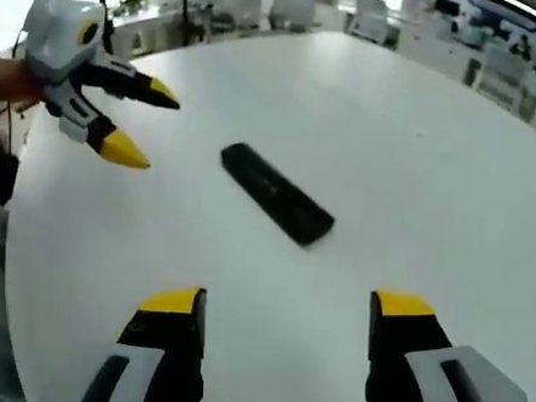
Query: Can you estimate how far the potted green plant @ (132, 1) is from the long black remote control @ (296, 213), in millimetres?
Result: 3100 mm.
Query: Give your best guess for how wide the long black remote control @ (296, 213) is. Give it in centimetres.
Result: 3.7 cm.
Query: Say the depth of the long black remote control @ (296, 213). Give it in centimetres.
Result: 22.7 cm.
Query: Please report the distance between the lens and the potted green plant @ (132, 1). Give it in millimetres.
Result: 2069 mm.
